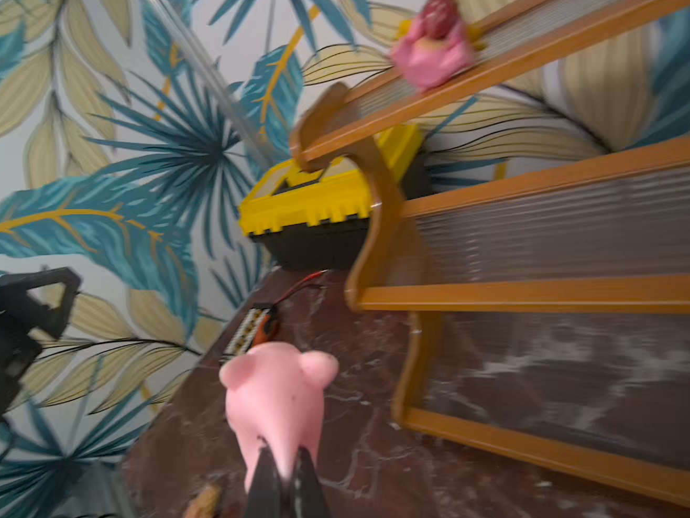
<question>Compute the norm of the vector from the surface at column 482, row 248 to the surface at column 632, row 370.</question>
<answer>~17.2 cm</answer>
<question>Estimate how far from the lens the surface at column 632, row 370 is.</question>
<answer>Its depth is about 36.4 cm.</answer>
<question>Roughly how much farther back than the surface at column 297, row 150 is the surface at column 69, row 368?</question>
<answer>Approximately 31.3 cm.</answer>
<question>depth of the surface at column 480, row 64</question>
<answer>About 22.5 cm.</answer>
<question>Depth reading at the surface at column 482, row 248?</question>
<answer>I'd say 32.9 cm.</answer>
